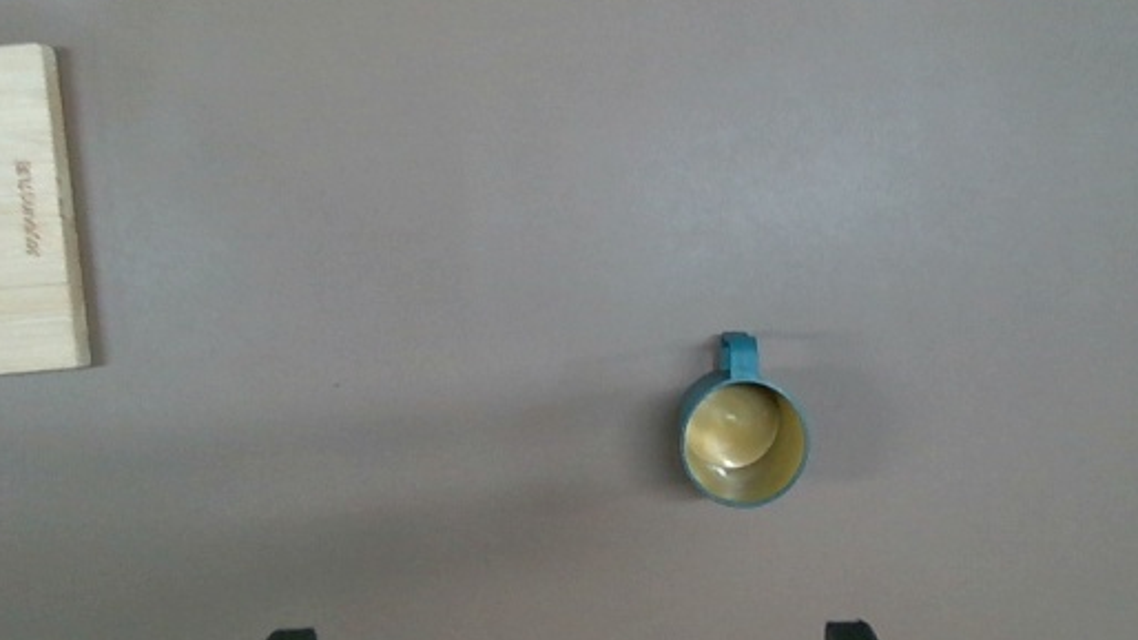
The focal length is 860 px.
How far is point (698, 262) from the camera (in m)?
0.626
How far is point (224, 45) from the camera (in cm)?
62.6
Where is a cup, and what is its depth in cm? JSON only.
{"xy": [745, 444], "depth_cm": 61.9}
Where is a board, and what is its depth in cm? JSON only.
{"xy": [1, 277], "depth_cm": 62.1}
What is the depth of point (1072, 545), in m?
0.630
